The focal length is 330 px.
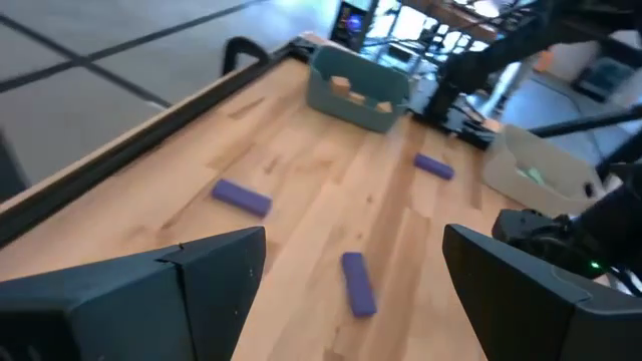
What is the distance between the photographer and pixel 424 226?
0.502m

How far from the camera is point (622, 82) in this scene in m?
3.913

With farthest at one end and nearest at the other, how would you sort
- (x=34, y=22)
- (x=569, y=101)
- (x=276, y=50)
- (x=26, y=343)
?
1. (x=569, y=101)
2. (x=34, y=22)
3. (x=276, y=50)
4. (x=26, y=343)

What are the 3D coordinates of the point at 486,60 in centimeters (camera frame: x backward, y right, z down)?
(-59.5, 29.8, -22.7)

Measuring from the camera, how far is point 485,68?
1.994 feet

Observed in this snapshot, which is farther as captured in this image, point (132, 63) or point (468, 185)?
point (132, 63)

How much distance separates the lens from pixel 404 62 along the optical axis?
9.009 ft

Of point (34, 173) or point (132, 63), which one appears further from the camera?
point (132, 63)

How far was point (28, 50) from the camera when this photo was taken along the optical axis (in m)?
1.759

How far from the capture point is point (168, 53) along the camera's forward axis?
2142 mm

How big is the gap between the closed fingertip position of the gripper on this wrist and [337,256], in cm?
31.3

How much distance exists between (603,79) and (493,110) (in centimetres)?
209.2

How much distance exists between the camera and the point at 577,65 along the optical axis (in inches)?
159.13

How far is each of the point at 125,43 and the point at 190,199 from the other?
2210 millimetres

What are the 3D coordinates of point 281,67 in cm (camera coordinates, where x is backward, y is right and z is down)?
(-71.0, -9.4, -25.4)

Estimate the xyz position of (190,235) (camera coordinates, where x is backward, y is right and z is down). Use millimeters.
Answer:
(-371, -154, 59)

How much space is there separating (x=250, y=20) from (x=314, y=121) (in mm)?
2731

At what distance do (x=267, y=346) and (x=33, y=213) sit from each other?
10.76 inches

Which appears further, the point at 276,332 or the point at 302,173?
the point at 302,173

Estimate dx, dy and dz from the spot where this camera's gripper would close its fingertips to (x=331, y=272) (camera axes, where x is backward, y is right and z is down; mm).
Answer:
(-285, -1, 88)

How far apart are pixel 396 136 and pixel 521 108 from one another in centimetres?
336.1

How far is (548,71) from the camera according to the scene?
13.835 ft

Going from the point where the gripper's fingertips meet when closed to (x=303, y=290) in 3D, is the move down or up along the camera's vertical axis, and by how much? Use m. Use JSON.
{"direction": "down", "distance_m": 0.101}

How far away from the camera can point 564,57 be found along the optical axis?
4.062m

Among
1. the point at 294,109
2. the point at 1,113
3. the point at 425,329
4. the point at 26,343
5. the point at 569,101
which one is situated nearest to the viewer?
the point at 26,343

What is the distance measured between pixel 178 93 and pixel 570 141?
3452 millimetres

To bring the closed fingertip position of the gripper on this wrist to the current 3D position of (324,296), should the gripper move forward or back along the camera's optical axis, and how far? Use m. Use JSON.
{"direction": "forward", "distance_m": 0.260}
